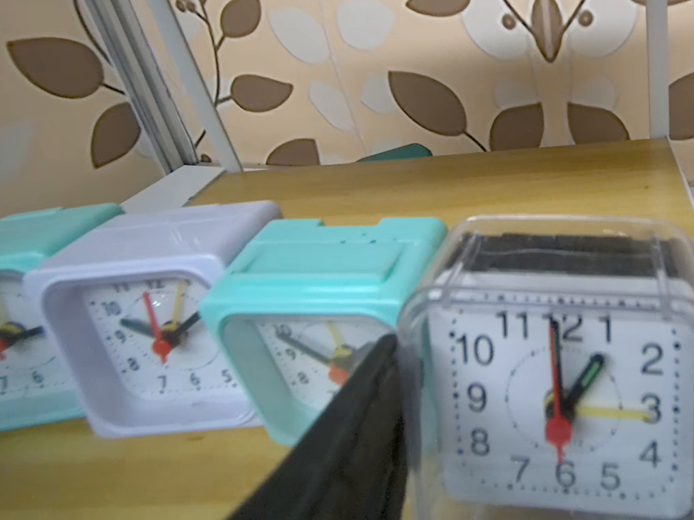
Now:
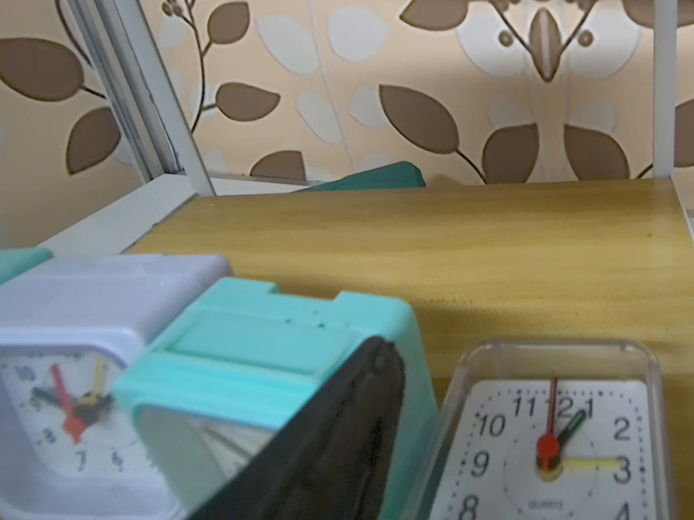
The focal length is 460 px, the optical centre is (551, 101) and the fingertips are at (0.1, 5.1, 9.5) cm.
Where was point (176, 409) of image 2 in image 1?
[260, 314]
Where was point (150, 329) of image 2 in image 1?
[226, 256]
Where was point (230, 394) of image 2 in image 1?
[307, 296]
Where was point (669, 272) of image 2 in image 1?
[665, 217]
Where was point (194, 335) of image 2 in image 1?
[263, 260]
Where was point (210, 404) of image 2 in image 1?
[291, 305]
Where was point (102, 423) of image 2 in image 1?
[182, 348]
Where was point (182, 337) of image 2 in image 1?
[253, 262]
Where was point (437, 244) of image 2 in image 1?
[455, 202]
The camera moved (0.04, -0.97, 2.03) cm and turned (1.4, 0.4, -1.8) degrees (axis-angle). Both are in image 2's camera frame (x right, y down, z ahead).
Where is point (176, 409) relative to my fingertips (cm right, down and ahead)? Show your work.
Same point in image 1: (260, 314)
Lens distortion: small
Without the rotation = (260, 314) rotated by (-1.4, -0.4, 1.8) degrees = (245, 319)
Disparity in y = 319 - 409 = -90 px
Pixels from centre = 319 - 101 = 218 px
Depth = (focal length × move down - pixels from centre × move ahead) / disparity = (460 × (-0.97) - 218 × 2.03) / (-90) = (-446.2 - 442.54) / (-90) = -888.74 / (-90) = 9.9 cm
Right of the camera ≈ -8.1 cm
Down from the camera ≈ 6.2 cm
From the fingertips = (right, down, depth) - fingertips = (-8.1, 6.2, 9.9) - (0.1, 5.1, 9.5) = (-8.2, 1.1, 0.4) cm
Between the fingers? no
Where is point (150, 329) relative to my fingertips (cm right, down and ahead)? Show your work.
Same point in image 1: (226, 256)
Lens distortion: small
Without the rotation = (226, 256) rotated by (-1.4, -0.4, 1.8) degrees = (213, 259)
Disparity in y = 259 - 329 = -70 px
Pixels from centre = 259 - 101 = 158 px
Depth = (focal length × move down - pixels from centre × move ahead) / disparity = (460 × (-0.97) - 158 × 2.03) / (-70) = (-446.2 - 320.74) / (-70) = -766.94 / (-70) = 11.0 cm
Right of the camera ≈ -9.6 cm
Down from the camera ≈ 5.1 cm
From the fingertips = (right, down, depth) - fingertips = (-9.6, 5.1, 11.0) - (0.1, 5.1, 9.5) = (-9.7, 0.0, 1.5) cm
Between the fingers? no
